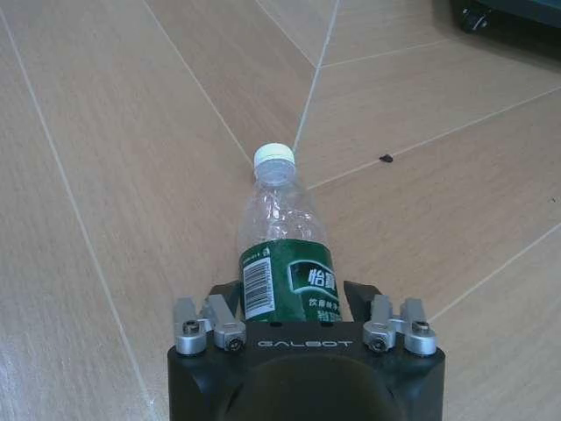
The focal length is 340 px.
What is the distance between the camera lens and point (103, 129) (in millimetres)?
281

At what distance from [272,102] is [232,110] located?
4.0cm

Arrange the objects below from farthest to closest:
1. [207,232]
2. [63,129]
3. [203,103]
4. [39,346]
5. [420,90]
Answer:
[420,90]
[203,103]
[63,129]
[207,232]
[39,346]

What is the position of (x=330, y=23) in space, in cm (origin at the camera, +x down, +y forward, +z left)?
(-22.7, 40.7, -6.5)

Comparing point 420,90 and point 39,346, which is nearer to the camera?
point 39,346

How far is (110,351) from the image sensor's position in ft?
0.660

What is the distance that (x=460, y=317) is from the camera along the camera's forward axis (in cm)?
24.3

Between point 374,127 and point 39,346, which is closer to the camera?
point 39,346

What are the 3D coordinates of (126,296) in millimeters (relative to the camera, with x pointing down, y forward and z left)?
(53, 218, 95)

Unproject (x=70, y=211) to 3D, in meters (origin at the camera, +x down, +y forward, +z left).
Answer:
(-0.001, 0.240, 0.145)

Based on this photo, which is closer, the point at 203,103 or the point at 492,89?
the point at 203,103

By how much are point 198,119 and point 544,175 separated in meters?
0.334

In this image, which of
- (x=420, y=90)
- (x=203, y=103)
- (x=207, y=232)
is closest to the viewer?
(x=207, y=232)

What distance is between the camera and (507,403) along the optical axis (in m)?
0.219

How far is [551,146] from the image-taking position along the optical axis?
1.158 feet

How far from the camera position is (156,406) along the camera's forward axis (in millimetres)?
191

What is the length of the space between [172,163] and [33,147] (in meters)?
0.105

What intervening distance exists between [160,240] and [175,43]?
224 mm

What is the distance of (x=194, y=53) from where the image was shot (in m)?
0.346

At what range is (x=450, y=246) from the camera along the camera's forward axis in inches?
10.72

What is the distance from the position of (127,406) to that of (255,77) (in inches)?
11.48

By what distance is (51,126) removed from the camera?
274mm

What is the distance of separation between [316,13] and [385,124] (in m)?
0.183
